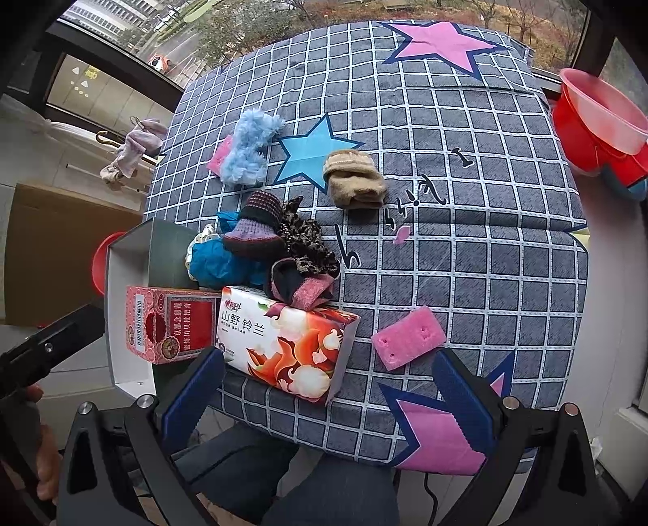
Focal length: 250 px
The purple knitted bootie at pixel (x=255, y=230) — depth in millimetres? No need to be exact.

245 mm.

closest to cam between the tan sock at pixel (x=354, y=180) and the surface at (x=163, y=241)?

The tan sock at pixel (x=354, y=180).

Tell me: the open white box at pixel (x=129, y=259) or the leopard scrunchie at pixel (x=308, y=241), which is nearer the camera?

The leopard scrunchie.

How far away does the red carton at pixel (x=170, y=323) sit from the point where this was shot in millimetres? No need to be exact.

218 mm.

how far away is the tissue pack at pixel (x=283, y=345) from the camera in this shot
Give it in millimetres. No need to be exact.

238 mm.

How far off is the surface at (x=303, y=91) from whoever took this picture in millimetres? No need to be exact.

336 mm.

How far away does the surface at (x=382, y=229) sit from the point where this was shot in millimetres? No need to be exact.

278 mm.

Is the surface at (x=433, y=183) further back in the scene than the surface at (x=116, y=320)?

No.

